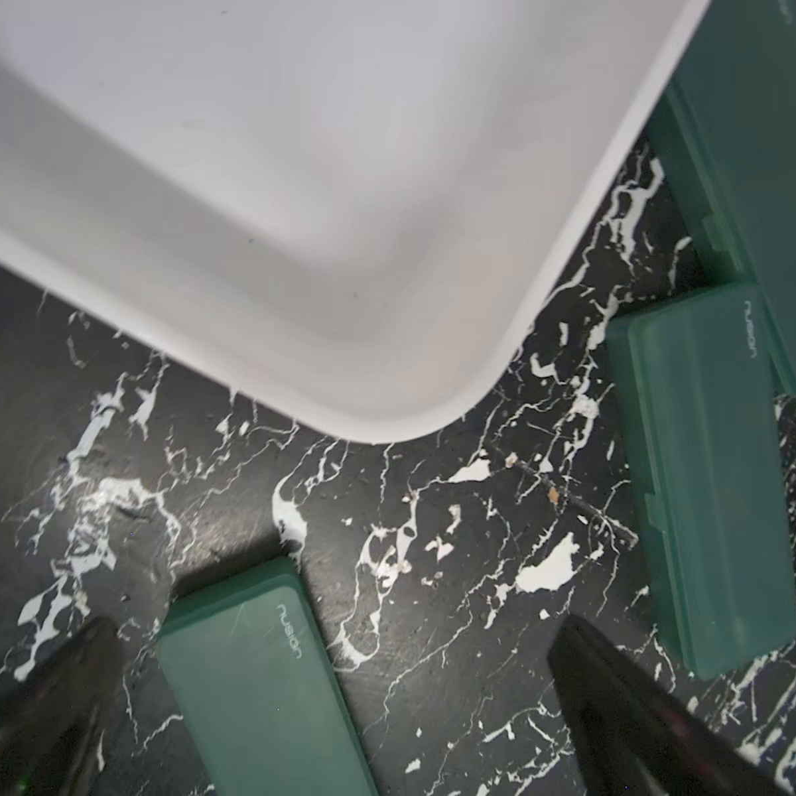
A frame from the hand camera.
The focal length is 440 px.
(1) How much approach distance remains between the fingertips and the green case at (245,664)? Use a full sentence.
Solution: The approach depth from the fingertips to the green case at (245,664) is about 67 mm.
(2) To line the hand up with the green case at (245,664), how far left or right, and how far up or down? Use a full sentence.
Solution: In the wrist camera view, aligning the jaws with the green case at (245,664) takes a move of 43 mm to the left and 111 mm down.
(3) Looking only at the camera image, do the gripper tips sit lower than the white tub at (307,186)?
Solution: Yes.
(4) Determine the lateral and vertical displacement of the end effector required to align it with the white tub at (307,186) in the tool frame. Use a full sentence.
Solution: You point straight at the white tub after moving 14 mm to the left and 73 mm up.
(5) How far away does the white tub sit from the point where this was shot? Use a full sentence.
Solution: By my estimate, the white tub is 202 mm from the camera.
